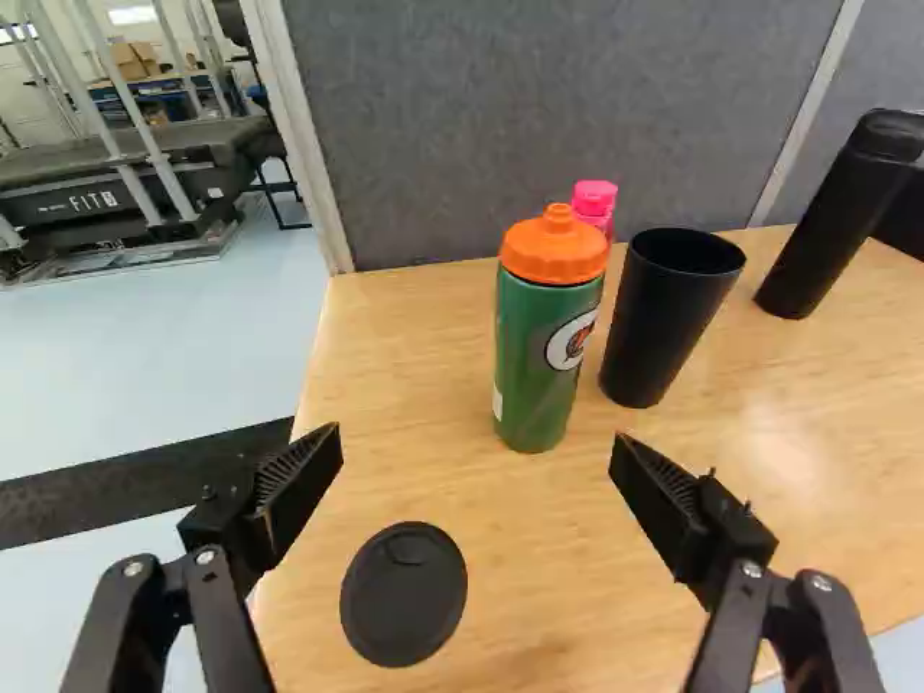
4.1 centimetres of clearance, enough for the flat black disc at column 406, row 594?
Nope.
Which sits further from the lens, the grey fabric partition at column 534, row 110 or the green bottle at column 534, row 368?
The grey fabric partition.
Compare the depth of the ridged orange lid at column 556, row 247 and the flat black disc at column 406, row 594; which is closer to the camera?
The ridged orange lid.
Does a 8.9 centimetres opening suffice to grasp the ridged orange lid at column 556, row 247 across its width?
Yep.
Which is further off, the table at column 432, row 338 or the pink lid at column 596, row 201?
The table.
